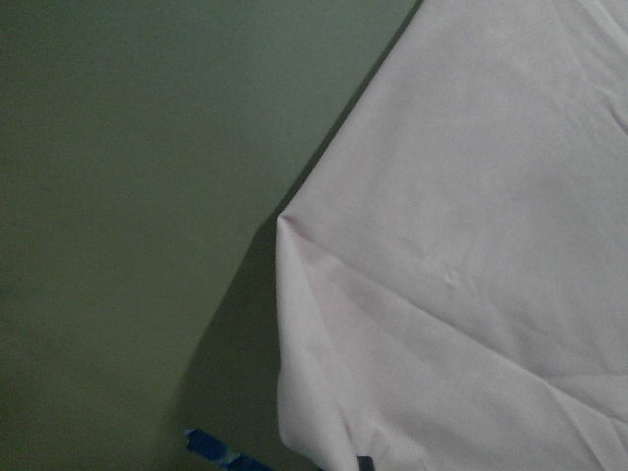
Estimate how far from the lens the cloth at <470, 246> is. Roughly is fine. Answer: 207 millimeters
What's the camera depth reading for pixel <186, 452>? Roughly is fine. Answer: 206 millimeters
How far into the scene is pixel <272, 345>, counting from the camera? Roughly is fine. Answer: 206 millimeters
distance camera pixel <400, 367>
Roughly is fine. Answer: 202 millimeters
Need depth of pixel <317, 155> from the camera. Roughly is fine. Answer: 204 millimeters
I'd like the distance from the camera to pixel <340, 286>. Roughly is fine. Answer: 203 millimeters
